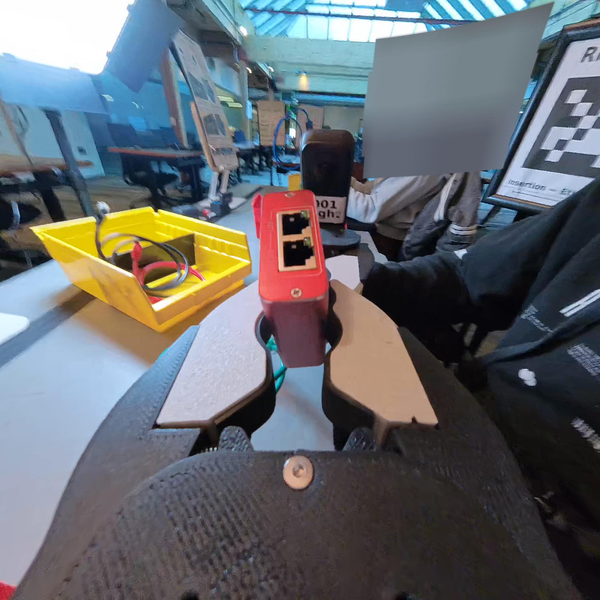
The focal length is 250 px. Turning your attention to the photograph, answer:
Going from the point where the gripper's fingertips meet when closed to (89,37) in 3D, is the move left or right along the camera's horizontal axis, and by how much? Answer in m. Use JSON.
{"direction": "left", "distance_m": 0.408}

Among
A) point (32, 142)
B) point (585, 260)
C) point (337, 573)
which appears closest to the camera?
point (337, 573)

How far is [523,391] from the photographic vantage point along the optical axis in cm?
25.2

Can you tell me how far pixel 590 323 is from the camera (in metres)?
0.223

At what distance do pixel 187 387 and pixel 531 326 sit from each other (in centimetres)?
34.5

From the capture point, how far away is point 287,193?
0.119m

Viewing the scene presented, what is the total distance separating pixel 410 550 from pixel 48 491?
0.993 ft

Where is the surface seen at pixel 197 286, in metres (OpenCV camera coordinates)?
(-0.159, -0.021, 0.392)

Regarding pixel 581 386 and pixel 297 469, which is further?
pixel 581 386

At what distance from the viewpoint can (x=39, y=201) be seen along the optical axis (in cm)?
188.0

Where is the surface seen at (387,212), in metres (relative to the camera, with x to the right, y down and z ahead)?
(0.320, -0.321, 0.919)

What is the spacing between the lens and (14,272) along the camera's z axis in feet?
6.109

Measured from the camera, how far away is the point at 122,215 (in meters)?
0.523

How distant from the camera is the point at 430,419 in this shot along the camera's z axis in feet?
0.209

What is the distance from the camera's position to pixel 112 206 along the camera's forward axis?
3.570 meters

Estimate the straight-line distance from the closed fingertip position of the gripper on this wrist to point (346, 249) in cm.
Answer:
9.5

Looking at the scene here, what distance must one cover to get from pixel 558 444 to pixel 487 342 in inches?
15.45

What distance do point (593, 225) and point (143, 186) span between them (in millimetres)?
3938

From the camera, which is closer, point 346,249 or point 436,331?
point 346,249

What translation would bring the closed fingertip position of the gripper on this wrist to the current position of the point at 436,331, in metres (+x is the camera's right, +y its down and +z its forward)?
(0.209, 0.057, 0.240)

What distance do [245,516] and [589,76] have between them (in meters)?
0.796

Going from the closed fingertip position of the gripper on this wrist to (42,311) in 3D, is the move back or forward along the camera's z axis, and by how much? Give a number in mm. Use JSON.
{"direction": "forward", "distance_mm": 258}

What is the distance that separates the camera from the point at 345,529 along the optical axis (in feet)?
0.140

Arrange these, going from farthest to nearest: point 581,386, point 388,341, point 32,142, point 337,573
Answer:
point 32,142 → point 581,386 → point 388,341 → point 337,573

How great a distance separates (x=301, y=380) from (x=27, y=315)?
0.438 meters

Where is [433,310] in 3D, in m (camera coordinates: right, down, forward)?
(0.198, 0.016, 0.373)
